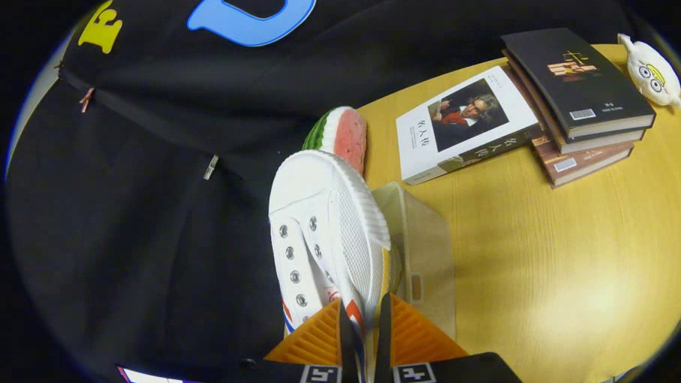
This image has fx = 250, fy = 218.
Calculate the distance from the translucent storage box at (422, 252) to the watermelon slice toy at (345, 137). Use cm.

~36 centimeters

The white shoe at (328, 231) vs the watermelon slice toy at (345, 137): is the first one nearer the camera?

Yes

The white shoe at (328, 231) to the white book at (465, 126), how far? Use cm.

~35 centimeters

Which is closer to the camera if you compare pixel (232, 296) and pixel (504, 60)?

Pixel (504, 60)

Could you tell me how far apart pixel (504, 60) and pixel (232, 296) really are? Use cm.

~132 centimeters

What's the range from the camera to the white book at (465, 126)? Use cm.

~37 centimeters

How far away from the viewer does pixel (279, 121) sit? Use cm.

~92 centimeters

